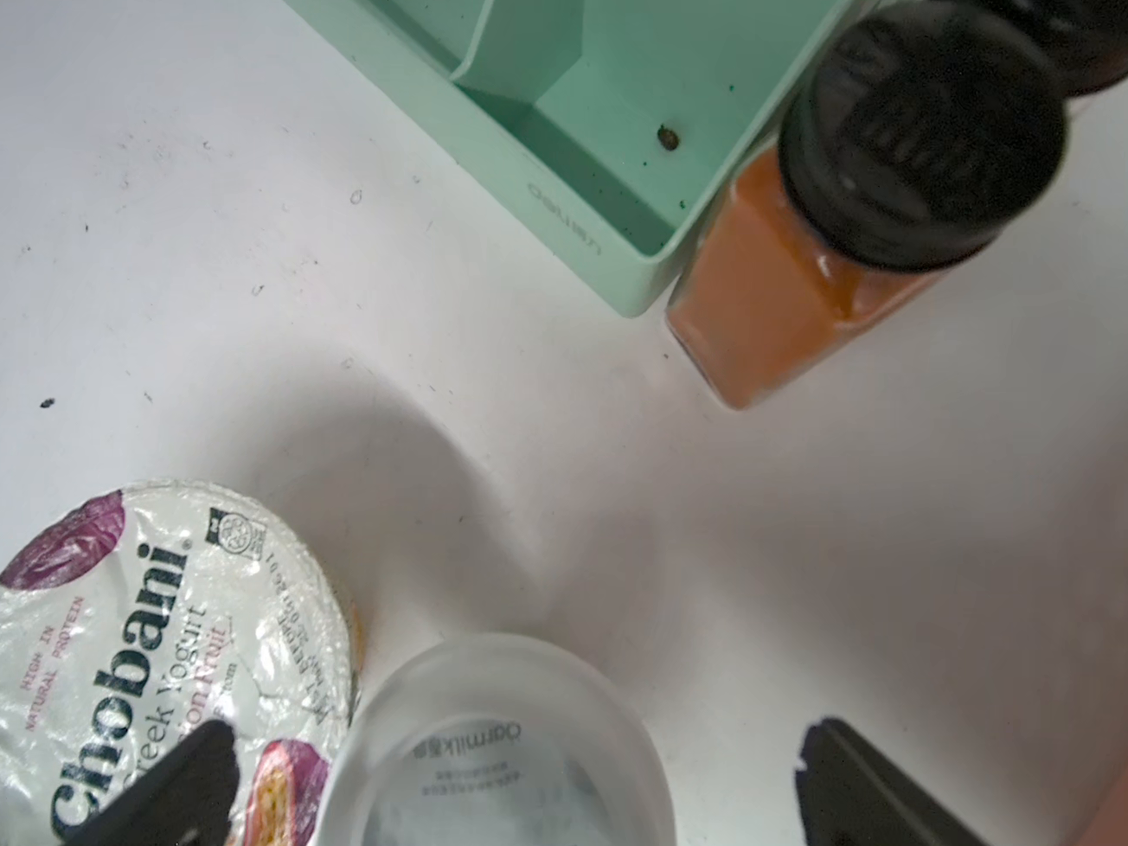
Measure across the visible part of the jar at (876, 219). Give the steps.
True size ≈ 4.1 cm
Opposite edges: (791, 100), (924, 286)
Size in pixels = √((924 − 791)² + (286 − 100)²) = 229 px
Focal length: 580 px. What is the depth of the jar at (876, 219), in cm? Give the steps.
Depth = focal length × true size / size in pixels = 580 × 4.1 / 229 = 10.4 cm
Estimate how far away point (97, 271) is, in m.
0.213
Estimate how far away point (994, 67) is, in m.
0.100
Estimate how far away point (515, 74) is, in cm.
19.8
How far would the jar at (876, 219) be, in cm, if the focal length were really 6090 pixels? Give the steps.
Depth = focal length × true size / size in pixels = 6090 × 4.1 / 229 = 109.0 cm
